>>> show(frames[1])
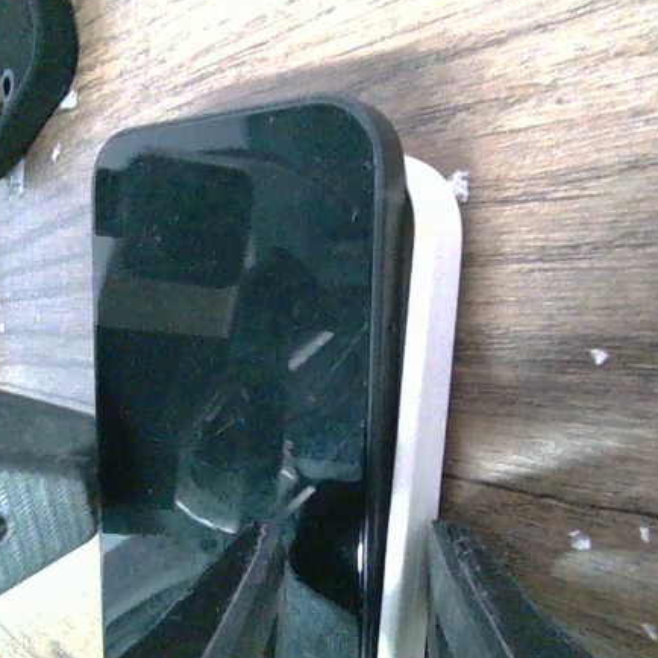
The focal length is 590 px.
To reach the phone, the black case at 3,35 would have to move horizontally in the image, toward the right.
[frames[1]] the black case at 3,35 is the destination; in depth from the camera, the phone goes farther
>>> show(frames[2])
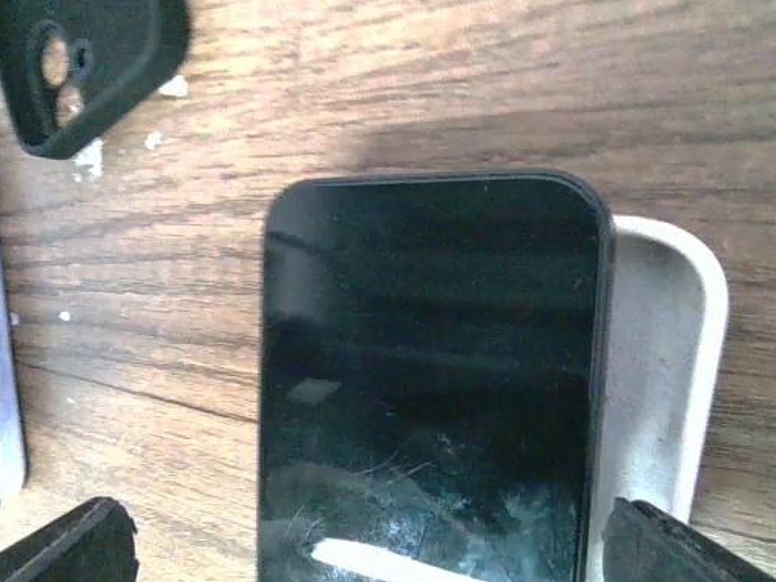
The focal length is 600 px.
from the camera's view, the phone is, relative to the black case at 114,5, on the right.
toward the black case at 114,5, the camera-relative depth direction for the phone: farther
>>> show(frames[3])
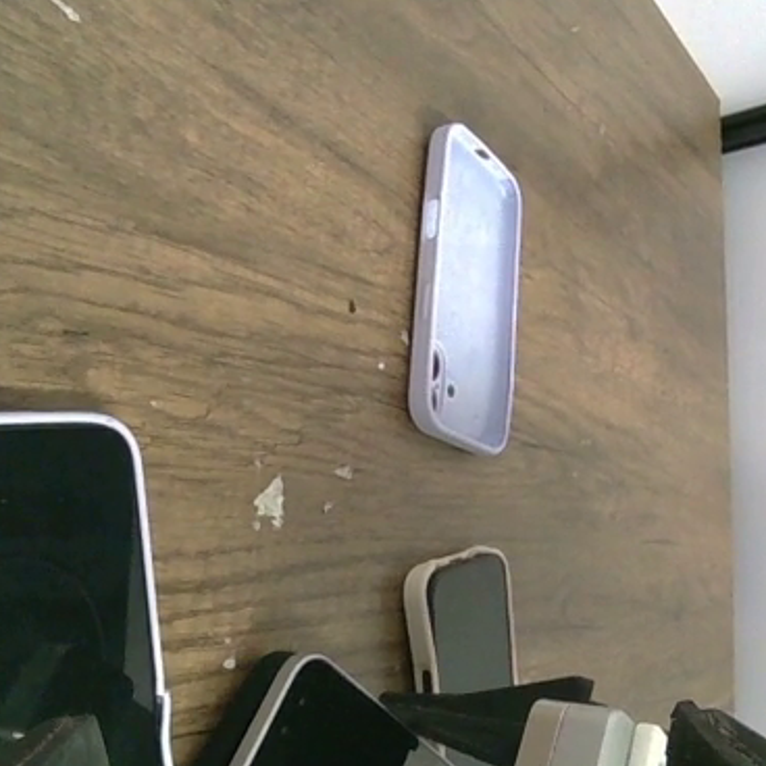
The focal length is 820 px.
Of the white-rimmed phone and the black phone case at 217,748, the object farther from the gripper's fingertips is the black phone case.
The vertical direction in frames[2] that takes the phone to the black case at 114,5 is up.
